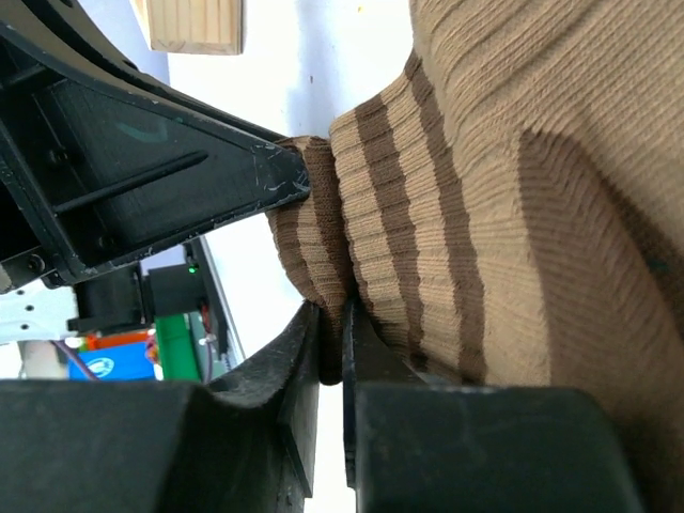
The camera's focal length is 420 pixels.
Guess how far the point at column 64, row 55 is from the lens. Roughly is fine.
12 cm.

Give me the range from the camera to the point at column 310, row 94. Roughly is fine.
17 cm.

Measure how far the point at column 64, row 55 and the point at column 258, row 324 are from each other. Roughly is fine.
23 cm.

Depth of the point at column 82, row 153 from the viewer? Roughly is fine.
13 cm.

Am I right that the point at column 3, row 173 is closer to the camera than the point at column 420, row 195, or not? Return a boolean.
False

For the point at column 545, row 290 and the point at column 258, row 324, which is farther from the camera?
The point at column 258, row 324.

Tell me how far it is between the point at column 545, row 290 and the point at column 310, row 94. Roughly is fine.
13 cm.

